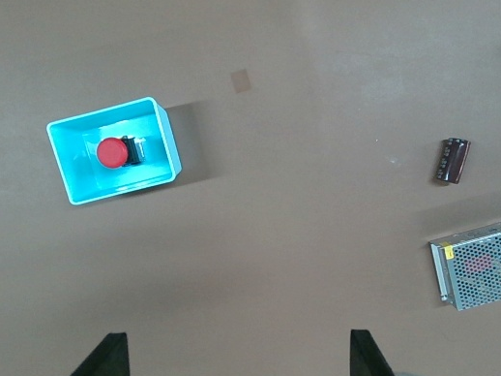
Query: Not the length, the width: how wide is the red button? Give it in cm.
Result: Somewhere near 4cm.
Query: Camera distance of the red button? Give it in cm.
Result: About 47cm from the camera.
